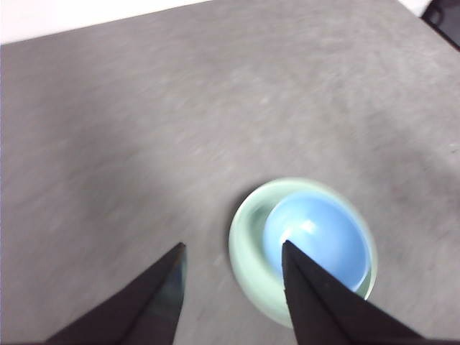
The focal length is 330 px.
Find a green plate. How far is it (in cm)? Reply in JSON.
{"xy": [261, 284], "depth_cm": 41.6}
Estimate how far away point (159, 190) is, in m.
0.459
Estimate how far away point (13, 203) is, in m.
0.410
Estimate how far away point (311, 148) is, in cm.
55.3
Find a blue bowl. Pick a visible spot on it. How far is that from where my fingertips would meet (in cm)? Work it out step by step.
Where the fingertips would meet: at (238, 251), depth ≈ 12.3 cm
Blue bowl: at (313, 219), depth ≈ 46.3 cm
Forward = object depth - fingertip depth = 46.3 - 12.3 = 34.0 cm
Right of the fingertips ≈ 11.0 cm
Down from the fingertips ≈ 3.7 cm
Distance = sqrt(forward^2 + right^2 + down^2) = sqrt(34.0^2 + 11.0^2 + 3.7^2) = 35.9 cm
